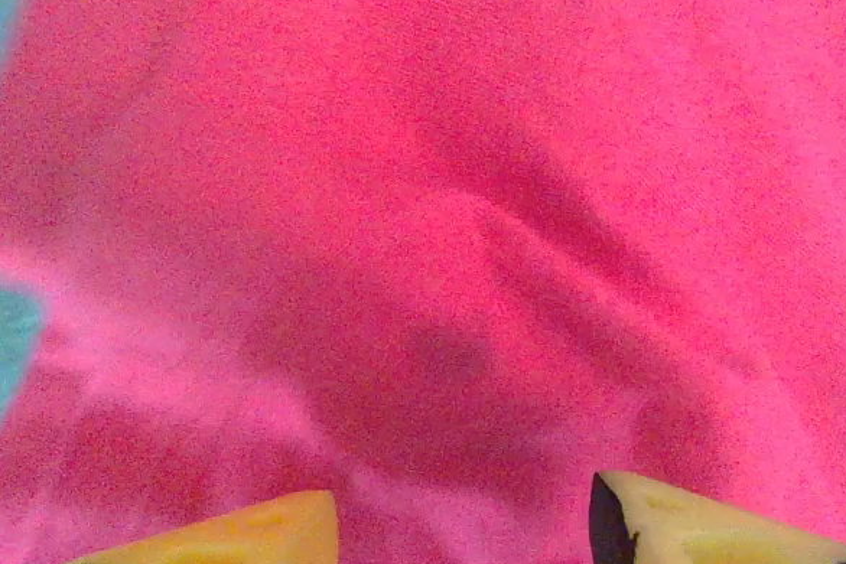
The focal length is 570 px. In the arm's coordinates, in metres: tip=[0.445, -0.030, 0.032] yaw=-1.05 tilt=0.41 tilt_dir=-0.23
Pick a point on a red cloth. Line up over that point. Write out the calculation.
Red cloth: at (438, 232)
Going straight down, the gripper lands at: (437, 459)
Error right in the image ≈ 0.001 m
Error up in the image ≈ 0.043 m
Image right, in the arm's axes = (cos(yaw), sin(yaw)) = (cos(-1.05), sin(-1.05)) = (0.498, -0.867)
Image up, in the arm's axes = (-sin(yaw), cos(yaw)) = (0.867, 0.498)
Move = error right × image right + error up × image up = 0.001 × (0.498, -0.867) + 0.043 × (0.867, 0.498) = (0.038, 0.021) m
Target = tip + move = (0.445, -0.030) + (0.038, 0.021) = (0.483, -0.009) m
Distance to move = √(0.038² + 0.021²) = 0.043 m
Lined up to begin with (within 0.02 m)? 0.043 ≥ 0.02, so no
